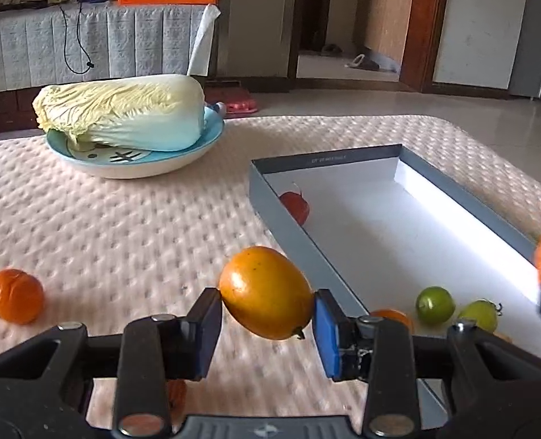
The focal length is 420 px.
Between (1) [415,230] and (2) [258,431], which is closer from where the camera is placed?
(2) [258,431]

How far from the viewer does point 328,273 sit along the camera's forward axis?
0.875 ft

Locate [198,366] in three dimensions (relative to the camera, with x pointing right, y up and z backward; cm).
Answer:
(-1.9, -4.0, -10.9)

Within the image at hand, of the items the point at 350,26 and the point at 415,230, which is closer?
the point at 415,230

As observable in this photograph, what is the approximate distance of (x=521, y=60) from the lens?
2.777 meters

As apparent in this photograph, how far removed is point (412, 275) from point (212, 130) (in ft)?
0.890

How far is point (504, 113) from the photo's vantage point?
2615mm

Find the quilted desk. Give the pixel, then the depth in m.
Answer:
[42,213], 0.352 m

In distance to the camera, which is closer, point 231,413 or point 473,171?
point 231,413

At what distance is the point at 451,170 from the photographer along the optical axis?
0.500 meters

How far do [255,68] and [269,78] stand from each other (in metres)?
0.100

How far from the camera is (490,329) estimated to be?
24.4cm

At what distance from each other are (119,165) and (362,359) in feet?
1.091

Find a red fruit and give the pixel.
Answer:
(295,207)

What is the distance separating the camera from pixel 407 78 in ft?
8.975

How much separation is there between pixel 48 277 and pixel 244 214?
0.584 ft

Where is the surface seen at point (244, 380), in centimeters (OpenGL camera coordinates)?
(-1.5, -9.4, -23.5)

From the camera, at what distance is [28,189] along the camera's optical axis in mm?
382

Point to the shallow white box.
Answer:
(269, 190)

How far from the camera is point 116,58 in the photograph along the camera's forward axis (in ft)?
5.172
